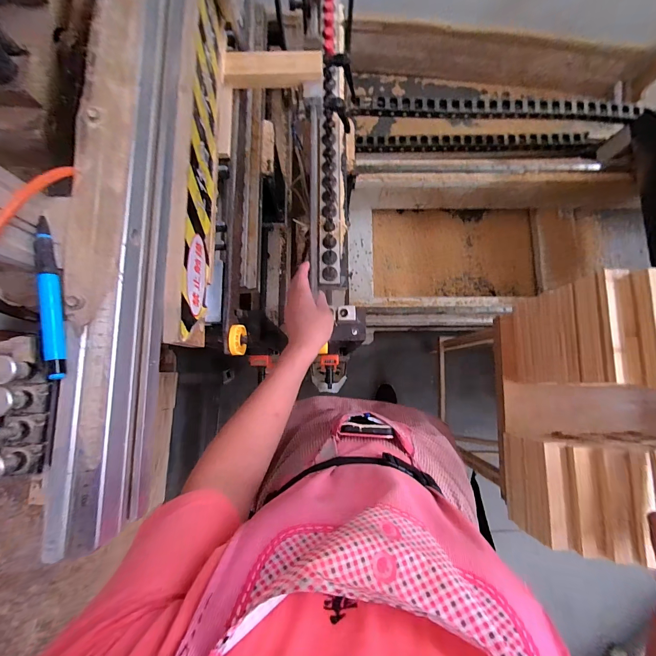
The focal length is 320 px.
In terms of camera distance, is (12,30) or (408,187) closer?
(12,30)

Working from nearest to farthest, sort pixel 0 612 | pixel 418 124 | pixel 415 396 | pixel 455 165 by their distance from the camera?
pixel 0 612 < pixel 455 165 < pixel 415 396 < pixel 418 124

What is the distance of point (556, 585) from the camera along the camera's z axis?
1.256m

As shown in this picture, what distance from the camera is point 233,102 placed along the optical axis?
21.75 inches

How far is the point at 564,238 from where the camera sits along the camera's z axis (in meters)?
1.367

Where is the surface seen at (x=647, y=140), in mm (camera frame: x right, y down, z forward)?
(1075, -630, 1091)

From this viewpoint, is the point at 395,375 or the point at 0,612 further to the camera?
the point at 395,375

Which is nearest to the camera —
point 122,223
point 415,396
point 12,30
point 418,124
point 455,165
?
point 122,223

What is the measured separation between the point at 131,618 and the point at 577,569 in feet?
5.496

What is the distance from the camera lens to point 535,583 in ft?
4.210

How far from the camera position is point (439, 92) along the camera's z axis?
1581mm

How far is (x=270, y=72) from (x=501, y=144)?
3.960 ft

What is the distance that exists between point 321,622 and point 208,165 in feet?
1.676

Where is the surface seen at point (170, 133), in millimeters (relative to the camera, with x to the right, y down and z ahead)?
(-172, -213, 354)

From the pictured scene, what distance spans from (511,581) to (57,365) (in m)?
0.381

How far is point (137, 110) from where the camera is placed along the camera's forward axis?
0.951ft

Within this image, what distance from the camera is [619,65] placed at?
1.348 m

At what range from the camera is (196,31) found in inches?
16.66

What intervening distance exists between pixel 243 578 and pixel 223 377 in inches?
44.82

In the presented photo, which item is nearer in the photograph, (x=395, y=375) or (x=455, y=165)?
(x=455, y=165)

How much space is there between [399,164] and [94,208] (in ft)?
3.758

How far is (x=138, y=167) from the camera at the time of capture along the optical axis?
11.42 inches

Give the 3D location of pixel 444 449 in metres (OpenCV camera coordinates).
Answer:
(0.218, 0.226, 0.603)
